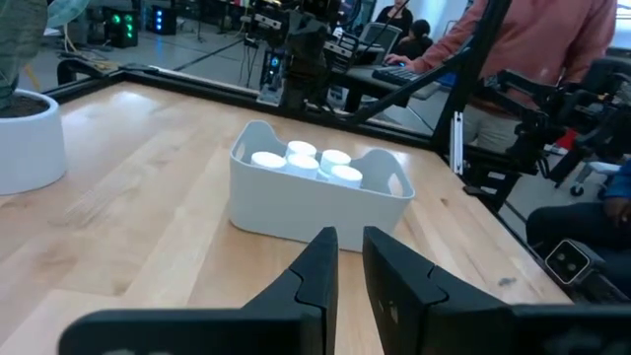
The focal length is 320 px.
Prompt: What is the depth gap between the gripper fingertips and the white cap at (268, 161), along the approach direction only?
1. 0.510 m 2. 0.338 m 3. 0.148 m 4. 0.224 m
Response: 4

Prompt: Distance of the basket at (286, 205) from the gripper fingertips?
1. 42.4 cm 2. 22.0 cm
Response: 2

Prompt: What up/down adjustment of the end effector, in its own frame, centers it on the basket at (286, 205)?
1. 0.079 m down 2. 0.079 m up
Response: 1

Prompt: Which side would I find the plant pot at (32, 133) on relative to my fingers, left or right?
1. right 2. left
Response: 2

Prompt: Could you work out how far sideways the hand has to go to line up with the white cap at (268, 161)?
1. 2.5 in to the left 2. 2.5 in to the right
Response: 1

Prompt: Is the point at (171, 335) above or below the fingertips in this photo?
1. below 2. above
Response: 1

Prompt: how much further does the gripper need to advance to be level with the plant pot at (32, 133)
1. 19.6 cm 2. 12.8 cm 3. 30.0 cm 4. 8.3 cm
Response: 1

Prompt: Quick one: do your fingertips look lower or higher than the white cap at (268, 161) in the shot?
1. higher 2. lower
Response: 2

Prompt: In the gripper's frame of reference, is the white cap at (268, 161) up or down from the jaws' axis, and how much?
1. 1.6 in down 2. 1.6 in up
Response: 1

